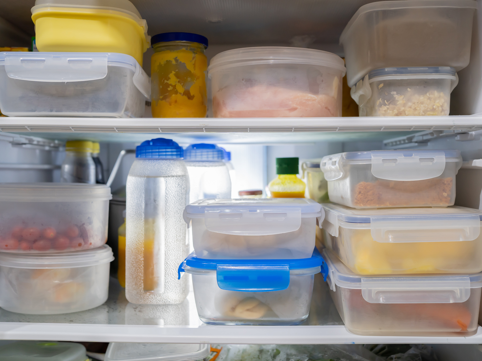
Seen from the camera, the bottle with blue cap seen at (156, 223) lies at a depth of fifty-seven centimetres.
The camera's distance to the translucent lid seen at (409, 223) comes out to forty-seven centimetres.
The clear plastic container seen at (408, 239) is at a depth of forty-seven centimetres.
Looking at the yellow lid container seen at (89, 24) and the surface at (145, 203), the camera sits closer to the yellow lid container seen at (89, 24).
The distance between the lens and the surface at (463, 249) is forty-seven centimetres.
